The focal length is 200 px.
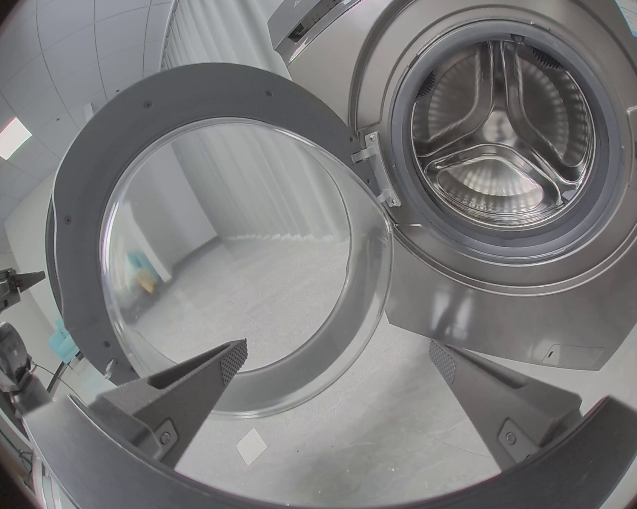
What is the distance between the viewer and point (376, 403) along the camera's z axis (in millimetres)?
398

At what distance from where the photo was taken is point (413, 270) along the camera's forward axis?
0.367m

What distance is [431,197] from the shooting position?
0.308 m

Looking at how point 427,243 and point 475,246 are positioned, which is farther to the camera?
point 427,243

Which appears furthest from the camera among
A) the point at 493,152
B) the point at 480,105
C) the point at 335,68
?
the point at 493,152

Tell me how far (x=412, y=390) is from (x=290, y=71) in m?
0.729

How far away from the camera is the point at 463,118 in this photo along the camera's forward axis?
13.18 inches

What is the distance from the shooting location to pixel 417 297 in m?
0.403

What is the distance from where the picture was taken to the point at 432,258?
0.323 metres

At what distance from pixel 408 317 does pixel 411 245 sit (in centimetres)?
23.1

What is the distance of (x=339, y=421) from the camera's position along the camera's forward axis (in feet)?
1.296

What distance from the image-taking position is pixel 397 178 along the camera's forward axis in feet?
0.926

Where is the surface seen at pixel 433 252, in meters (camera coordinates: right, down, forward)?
(0.203, -0.002, 0.314)

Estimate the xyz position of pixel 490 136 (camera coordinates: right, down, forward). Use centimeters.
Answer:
(40.8, -27.9, 31.6)

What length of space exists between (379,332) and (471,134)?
2.027ft

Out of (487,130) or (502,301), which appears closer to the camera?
(502,301)

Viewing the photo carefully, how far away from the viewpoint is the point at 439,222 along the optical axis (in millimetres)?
279

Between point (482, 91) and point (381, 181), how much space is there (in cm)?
35.3

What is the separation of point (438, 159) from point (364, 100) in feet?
1.085

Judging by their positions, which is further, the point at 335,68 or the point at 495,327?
the point at 495,327

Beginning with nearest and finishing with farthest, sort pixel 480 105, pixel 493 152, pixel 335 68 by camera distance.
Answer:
pixel 335 68
pixel 480 105
pixel 493 152

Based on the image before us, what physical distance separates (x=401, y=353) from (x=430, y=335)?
3.69 inches

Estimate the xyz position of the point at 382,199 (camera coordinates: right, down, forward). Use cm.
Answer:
(10.4, -9.0, 30.2)
